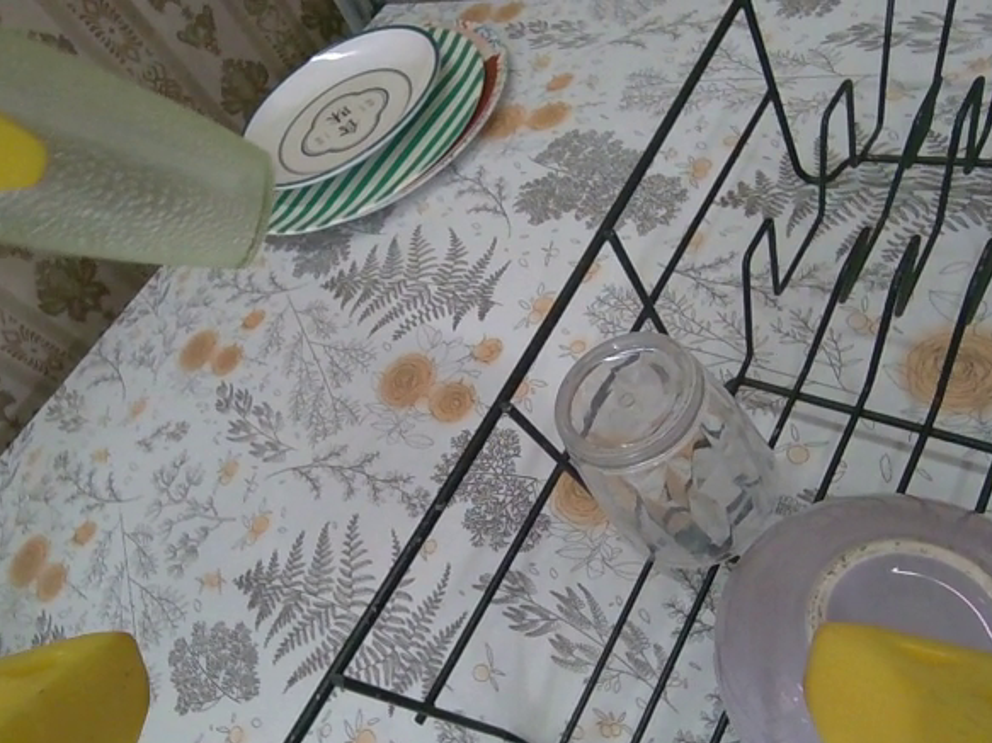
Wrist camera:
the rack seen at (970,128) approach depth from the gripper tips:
29.9 cm
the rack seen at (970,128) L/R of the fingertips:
right
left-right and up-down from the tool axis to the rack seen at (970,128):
right: 26.2 cm, then up: 5.9 cm
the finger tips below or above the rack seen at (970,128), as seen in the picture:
below
